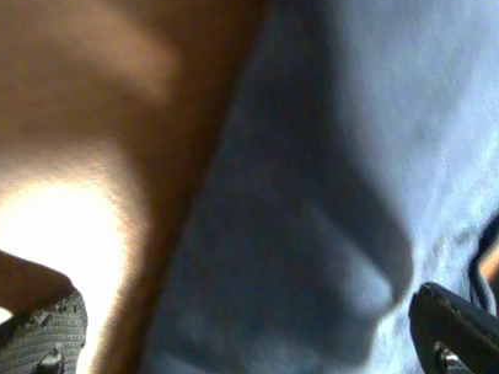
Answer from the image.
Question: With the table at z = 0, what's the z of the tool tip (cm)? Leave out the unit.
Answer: 2.6

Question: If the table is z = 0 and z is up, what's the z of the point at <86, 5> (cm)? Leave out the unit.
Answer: 0.0

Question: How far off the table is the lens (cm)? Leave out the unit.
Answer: 8.7

